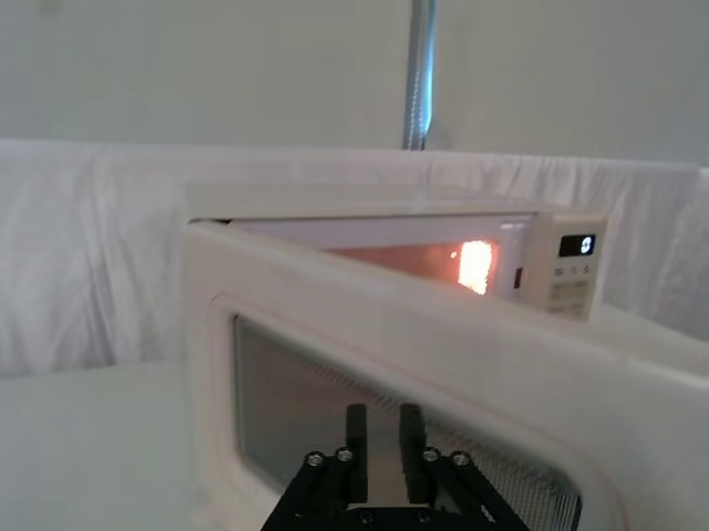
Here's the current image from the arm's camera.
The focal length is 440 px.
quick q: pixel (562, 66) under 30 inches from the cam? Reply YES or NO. NO
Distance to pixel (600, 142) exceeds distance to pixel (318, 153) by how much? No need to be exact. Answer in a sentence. The gap is 21 inches.
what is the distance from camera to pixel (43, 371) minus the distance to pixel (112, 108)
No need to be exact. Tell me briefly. Something like -6 inches.
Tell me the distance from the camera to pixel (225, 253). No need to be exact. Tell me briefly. About 11 inches.
